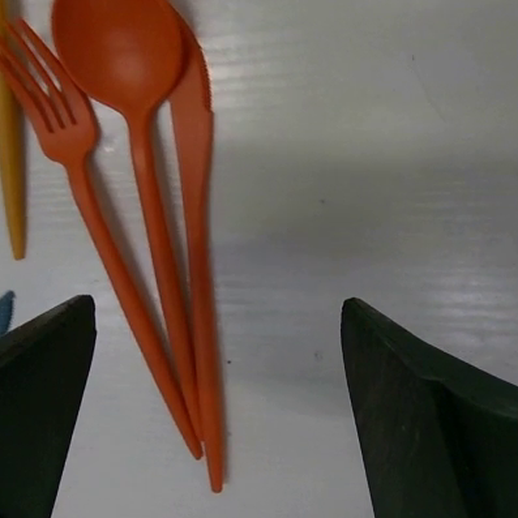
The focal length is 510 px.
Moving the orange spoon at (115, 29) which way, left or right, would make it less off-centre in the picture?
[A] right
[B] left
A
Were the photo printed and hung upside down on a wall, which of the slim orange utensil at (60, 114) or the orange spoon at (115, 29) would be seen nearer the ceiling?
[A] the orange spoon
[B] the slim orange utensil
B
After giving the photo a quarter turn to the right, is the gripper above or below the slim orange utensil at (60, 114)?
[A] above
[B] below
B
